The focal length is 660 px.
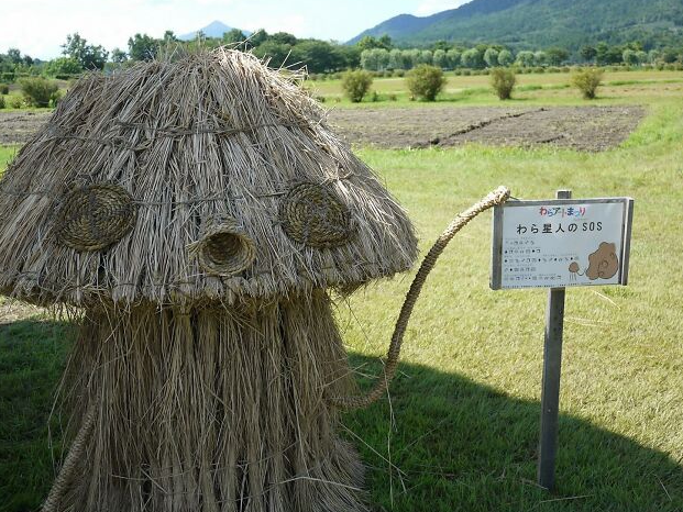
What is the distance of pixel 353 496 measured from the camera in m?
3.68

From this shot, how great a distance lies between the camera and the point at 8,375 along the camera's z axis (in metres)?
5.22

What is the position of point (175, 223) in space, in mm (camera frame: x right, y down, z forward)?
(-667, -131, 2656)

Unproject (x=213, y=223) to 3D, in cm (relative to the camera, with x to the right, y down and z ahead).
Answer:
(-50, -13, 259)

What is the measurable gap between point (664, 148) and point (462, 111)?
621 inches

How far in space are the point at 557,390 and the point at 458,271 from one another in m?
4.20

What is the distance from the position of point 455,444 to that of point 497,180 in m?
10.2

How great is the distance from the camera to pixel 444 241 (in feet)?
11.5

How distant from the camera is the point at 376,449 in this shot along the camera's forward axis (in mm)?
4205

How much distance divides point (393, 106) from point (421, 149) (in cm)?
1976

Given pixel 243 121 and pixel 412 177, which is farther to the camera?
pixel 412 177

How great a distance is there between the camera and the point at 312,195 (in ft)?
9.28

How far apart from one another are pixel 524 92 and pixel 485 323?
4146 cm

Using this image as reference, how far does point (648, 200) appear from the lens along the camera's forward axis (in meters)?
11.9

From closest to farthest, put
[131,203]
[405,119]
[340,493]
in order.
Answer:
[131,203] < [340,493] < [405,119]

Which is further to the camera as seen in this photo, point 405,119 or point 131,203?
point 405,119

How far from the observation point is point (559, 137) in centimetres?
2087

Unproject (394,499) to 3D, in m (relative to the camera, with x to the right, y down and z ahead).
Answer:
(0.29, 1.34, 3.71)

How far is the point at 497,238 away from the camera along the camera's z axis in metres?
3.51

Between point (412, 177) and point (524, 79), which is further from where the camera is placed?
point (524, 79)

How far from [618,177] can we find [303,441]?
12395 mm

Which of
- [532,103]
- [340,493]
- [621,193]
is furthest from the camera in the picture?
[532,103]

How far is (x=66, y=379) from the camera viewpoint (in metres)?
3.58
